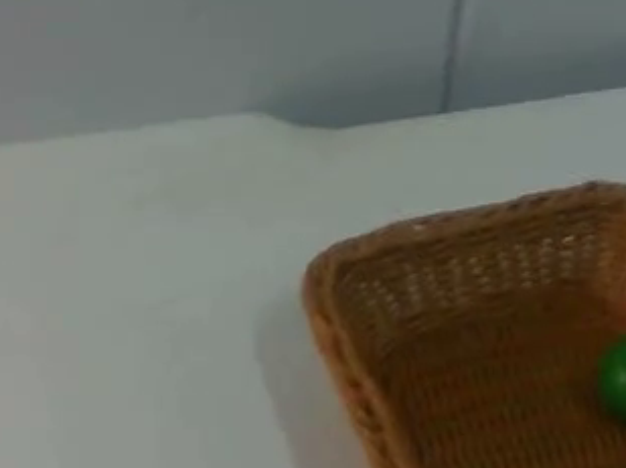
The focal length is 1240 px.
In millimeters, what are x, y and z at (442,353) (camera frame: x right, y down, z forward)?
(66, 61, 631)

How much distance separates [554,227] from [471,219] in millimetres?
45

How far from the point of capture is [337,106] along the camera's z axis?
82.6cm

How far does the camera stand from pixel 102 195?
29.35 inches

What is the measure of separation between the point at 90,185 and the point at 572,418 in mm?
326

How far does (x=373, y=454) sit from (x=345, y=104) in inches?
13.85

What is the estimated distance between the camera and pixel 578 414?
23.61 inches

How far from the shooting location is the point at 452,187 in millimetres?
751

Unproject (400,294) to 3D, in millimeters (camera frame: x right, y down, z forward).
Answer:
(44, 31, 631)

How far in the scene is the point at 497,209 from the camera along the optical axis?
2.076ft

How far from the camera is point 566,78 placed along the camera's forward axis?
857mm

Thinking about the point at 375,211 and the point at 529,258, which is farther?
the point at 375,211

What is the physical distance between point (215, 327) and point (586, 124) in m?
0.291

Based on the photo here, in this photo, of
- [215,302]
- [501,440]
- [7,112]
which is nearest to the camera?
[501,440]

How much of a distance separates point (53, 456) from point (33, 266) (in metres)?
0.139

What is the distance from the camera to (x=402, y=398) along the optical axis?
0.609 m

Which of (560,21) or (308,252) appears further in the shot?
(560,21)

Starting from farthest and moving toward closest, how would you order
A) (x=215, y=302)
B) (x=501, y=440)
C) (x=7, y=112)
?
(x=7, y=112) → (x=215, y=302) → (x=501, y=440)

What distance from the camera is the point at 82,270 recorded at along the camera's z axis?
0.696m

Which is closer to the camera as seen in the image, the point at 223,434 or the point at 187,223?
the point at 223,434

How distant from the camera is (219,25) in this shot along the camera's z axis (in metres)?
0.764

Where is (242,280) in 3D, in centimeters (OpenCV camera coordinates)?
(-3.9, 2.6, 69.0)

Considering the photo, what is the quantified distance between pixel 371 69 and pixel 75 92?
0.188m
